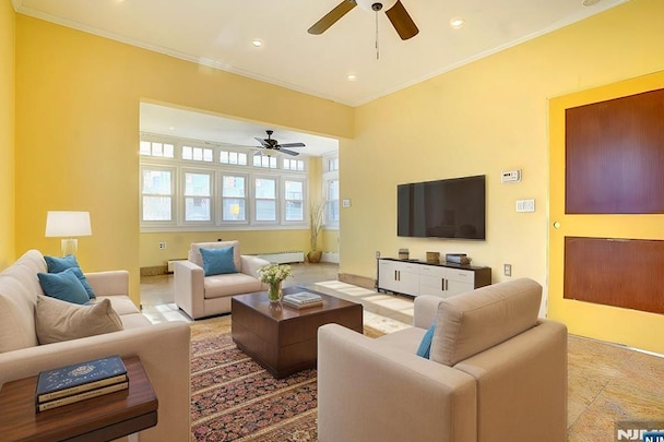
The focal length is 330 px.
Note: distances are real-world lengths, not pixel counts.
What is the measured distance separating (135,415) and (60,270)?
2201mm

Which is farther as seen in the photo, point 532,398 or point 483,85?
point 483,85

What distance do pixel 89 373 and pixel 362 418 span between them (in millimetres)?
1064

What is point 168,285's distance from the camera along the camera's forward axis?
5838 millimetres

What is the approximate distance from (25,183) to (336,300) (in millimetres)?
3339

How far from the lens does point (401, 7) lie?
2.62 meters

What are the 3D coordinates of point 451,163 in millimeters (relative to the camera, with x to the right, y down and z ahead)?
(1641, -796, 4502)

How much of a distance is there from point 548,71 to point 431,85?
152cm

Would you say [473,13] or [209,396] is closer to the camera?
[209,396]

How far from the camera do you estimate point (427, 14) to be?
325 cm

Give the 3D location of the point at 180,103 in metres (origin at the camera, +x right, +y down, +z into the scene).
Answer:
(-1.91, -1.49, 4.16)

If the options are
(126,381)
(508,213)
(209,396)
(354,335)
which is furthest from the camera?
(508,213)

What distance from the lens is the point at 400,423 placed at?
4.02 feet

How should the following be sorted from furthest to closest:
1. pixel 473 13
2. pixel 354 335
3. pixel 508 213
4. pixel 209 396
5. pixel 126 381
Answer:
1. pixel 508 213
2. pixel 473 13
3. pixel 209 396
4. pixel 354 335
5. pixel 126 381

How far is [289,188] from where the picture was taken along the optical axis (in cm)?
896

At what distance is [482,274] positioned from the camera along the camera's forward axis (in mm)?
3937

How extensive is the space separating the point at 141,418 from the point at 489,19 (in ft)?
13.7

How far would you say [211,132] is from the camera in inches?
267

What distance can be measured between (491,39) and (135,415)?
14.8 feet

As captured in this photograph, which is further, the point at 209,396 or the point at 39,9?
the point at 39,9

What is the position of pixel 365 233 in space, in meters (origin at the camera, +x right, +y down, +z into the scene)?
(0.59, 0.21, 5.80)

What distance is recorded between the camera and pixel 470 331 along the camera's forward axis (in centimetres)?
127

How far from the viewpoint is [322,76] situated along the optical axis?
4.76m
